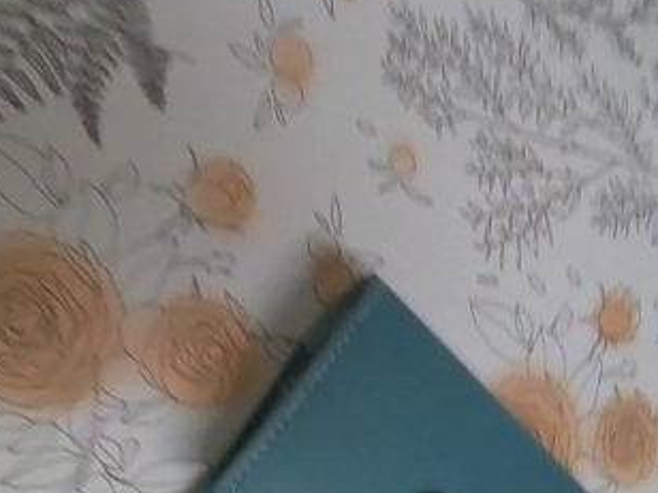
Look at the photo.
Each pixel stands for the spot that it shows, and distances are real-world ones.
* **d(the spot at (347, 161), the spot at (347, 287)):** 34 millimeters
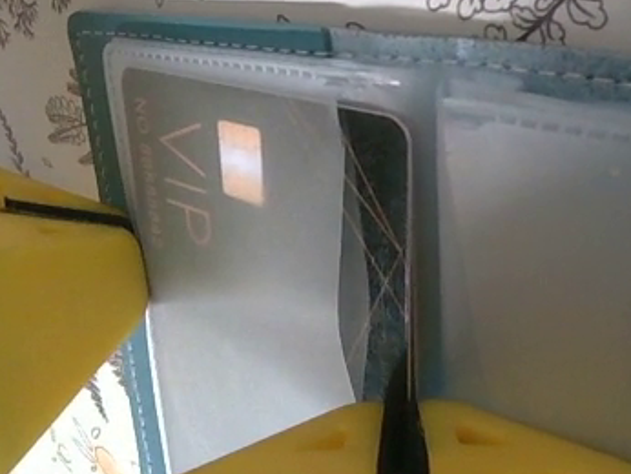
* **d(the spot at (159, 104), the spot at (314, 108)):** 32 millimeters
